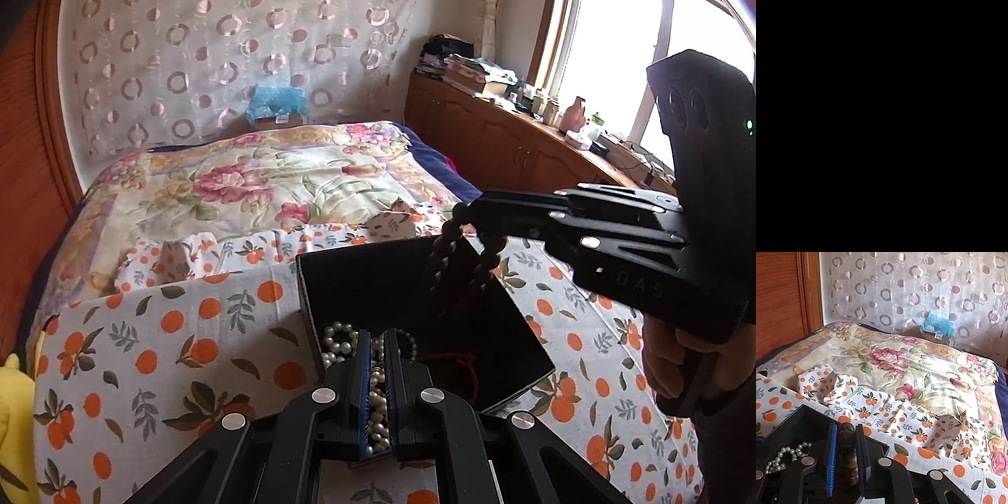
Input: Of point (840, 289) and the box located at (795, 414), which has the smaller depth?
Output: The box located at (795, 414).
Input: what is distance of point (770, 403) to the camera
Output: 261 millimetres.
Input: If I'm looking through this camera, how far away is the pearls located at (792, 451)?
Output: 184 millimetres.
Input: how far away is point (903, 472) from the camera in this shot
Output: 70 millimetres.
Input: Between point (813, 272) and point (924, 347), which is further from where the shot was taken?
Output: Point (813, 272).
Input: Where along the depth axis is point (832, 426), counting from the camera?
Output: 106 millimetres.
